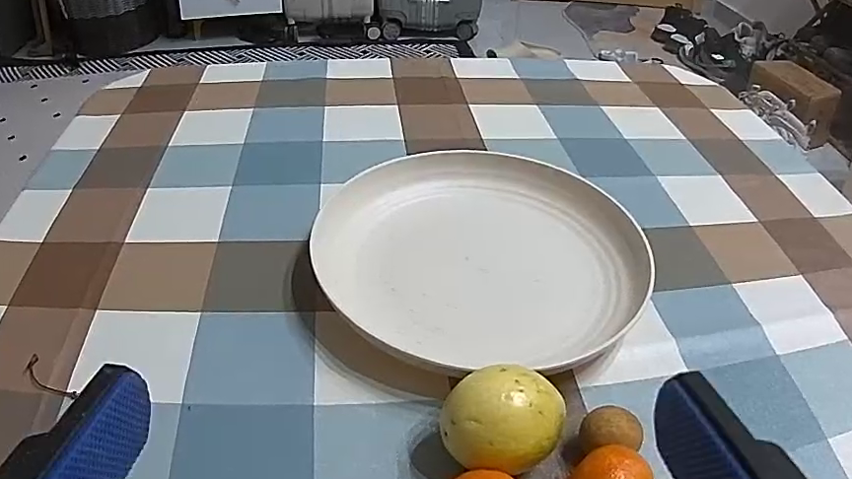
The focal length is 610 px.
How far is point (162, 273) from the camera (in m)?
0.346
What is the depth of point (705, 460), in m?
0.085
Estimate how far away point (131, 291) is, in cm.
33.1
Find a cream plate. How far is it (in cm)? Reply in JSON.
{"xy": [576, 210], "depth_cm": 39.3}
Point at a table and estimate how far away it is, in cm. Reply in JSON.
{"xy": [221, 210], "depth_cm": 40.2}
